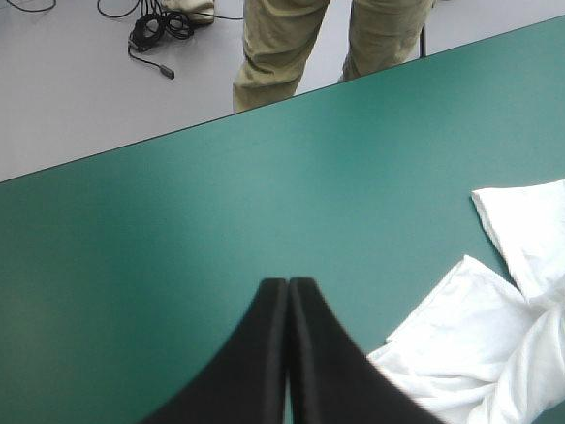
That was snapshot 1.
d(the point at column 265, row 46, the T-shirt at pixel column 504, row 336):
685 millimeters
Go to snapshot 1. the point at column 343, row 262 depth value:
477 millimeters
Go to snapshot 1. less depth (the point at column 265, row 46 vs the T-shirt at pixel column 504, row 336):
The T-shirt at pixel column 504, row 336
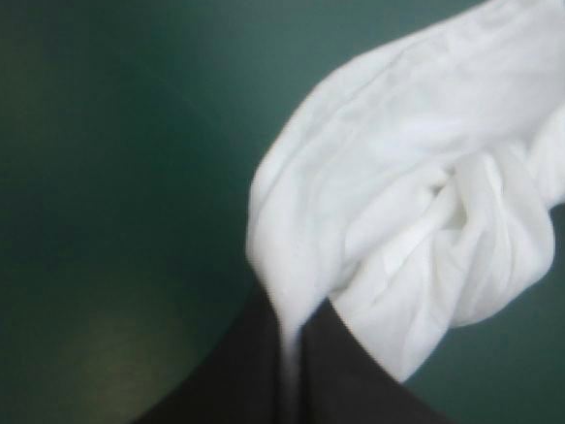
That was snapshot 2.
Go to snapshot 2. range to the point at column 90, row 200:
298 millimeters
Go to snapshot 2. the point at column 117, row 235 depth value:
298 millimeters
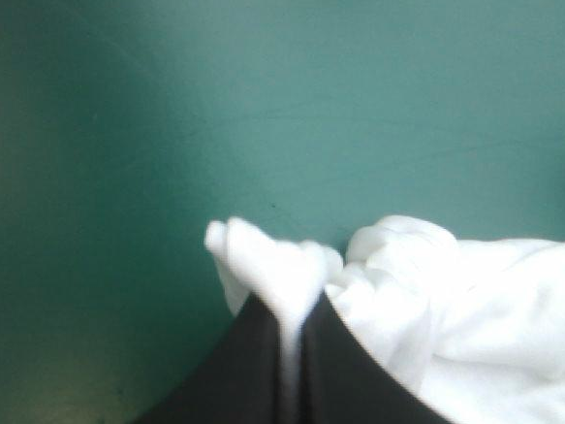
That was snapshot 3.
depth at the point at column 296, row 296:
104 millimeters
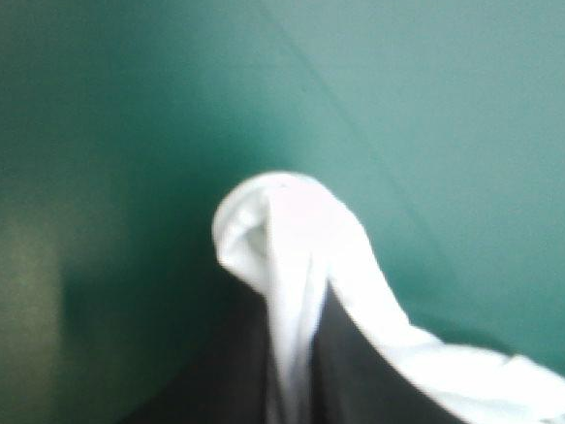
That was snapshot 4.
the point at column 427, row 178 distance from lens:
127 millimeters
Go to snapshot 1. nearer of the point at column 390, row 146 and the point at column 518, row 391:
The point at column 518, row 391
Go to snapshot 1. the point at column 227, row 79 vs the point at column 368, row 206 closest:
The point at column 368, row 206
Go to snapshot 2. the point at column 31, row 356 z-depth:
302 millimeters
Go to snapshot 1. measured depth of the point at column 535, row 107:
563 millimeters
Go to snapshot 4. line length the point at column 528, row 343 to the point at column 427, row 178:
55 millimeters
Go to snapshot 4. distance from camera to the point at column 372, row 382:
75 millimeters
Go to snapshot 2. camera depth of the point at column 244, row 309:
100 millimeters
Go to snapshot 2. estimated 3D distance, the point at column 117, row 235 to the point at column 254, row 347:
233 millimeters
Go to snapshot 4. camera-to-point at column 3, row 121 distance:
117 millimeters
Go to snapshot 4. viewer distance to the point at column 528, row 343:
136 millimeters
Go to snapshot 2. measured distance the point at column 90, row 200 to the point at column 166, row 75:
90 millimeters
